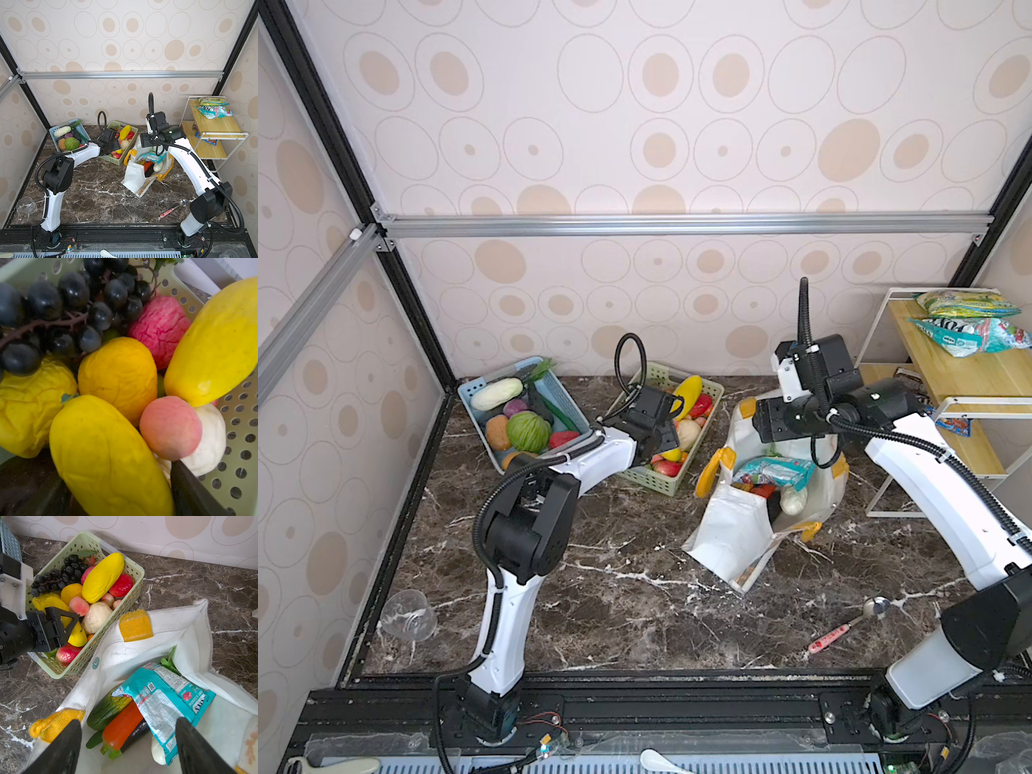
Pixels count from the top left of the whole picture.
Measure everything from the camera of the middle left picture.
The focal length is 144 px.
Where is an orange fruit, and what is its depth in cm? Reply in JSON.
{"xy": [117, 376], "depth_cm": 9.6}
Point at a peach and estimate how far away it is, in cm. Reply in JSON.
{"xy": [170, 428], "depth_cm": 8.2}
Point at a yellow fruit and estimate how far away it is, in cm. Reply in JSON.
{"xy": [106, 447], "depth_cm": 6.6}
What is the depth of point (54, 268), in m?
0.099
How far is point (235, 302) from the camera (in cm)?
10.3
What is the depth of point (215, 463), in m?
0.116
